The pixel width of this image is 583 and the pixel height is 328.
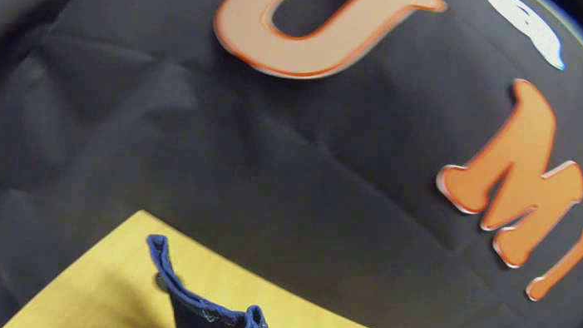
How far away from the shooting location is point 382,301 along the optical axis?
0.536m

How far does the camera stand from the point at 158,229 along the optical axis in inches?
18.92

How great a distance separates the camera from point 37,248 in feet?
1.288

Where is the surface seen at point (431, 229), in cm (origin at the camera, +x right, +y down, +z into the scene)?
(29.1, 13.3, 47.9)

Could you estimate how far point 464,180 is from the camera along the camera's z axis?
434 millimetres

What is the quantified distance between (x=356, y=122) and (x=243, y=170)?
223 millimetres

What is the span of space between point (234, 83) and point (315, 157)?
0.202 m

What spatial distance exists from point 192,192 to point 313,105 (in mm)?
298

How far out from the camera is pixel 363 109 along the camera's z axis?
0.428 meters

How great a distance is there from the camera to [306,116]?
0.442 metres

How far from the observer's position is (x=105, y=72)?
396mm

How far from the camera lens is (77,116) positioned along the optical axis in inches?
15.87

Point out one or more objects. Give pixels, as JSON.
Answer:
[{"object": "jeans", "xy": [200, 308]}]

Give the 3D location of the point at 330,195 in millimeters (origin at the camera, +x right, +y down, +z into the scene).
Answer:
(72, 63, 483)

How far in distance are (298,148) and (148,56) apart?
341mm
